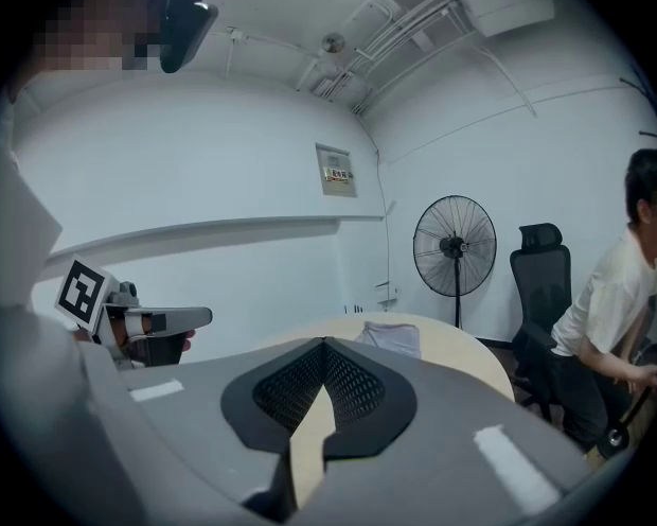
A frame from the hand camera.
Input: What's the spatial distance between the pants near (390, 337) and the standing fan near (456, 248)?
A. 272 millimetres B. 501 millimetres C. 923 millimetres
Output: C. 923 millimetres
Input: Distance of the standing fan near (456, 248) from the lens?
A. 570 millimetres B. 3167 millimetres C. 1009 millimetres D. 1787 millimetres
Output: C. 1009 millimetres
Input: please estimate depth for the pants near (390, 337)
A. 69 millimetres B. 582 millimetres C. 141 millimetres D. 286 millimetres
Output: B. 582 millimetres
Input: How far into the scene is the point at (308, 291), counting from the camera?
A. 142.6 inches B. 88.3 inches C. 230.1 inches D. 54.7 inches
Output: D. 54.7 inches
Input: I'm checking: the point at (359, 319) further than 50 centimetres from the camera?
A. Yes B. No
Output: A. Yes
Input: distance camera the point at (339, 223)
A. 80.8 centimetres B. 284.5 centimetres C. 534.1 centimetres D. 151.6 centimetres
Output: D. 151.6 centimetres
